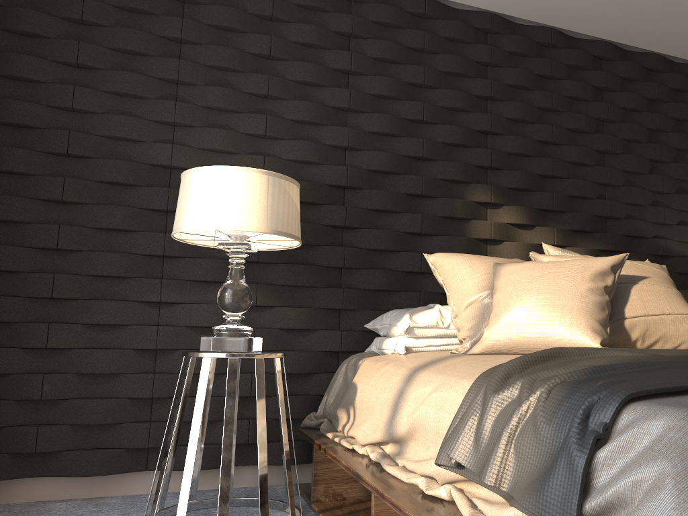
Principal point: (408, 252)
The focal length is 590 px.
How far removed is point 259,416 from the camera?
1.97m

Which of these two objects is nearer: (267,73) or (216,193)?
(216,193)

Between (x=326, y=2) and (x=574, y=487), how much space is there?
266cm

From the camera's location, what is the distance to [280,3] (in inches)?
113

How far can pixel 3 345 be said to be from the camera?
7.58ft

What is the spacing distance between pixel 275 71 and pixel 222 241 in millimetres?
961

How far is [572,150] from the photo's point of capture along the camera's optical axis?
3422mm

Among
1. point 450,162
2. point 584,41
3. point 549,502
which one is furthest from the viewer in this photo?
point 584,41

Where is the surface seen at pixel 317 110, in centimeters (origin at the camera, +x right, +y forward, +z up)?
(-44, 288, 69)

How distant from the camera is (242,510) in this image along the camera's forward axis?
2271mm

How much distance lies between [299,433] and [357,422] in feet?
1.56

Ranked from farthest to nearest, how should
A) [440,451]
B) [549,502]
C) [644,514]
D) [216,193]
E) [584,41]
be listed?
1. [584,41]
2. [216,193]
3. [440,451]
4. [549,502]
5. [644,514]

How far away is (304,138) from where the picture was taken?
2873 millimetres

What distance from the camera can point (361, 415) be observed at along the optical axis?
2.21 m

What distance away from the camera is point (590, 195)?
342cm

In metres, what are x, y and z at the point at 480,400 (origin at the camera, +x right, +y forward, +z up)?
(0.17, 1.40, -0.35)

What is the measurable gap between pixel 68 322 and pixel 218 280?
0.60 m

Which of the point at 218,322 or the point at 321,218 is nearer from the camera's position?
the point at 218,322

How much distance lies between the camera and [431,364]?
201 cm

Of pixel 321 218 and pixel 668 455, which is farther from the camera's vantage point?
pixel 321 218

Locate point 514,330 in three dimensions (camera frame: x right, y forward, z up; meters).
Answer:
(0.36, 2.01, -0.27)

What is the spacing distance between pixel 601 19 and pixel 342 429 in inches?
105

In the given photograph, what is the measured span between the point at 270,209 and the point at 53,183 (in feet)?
3.45
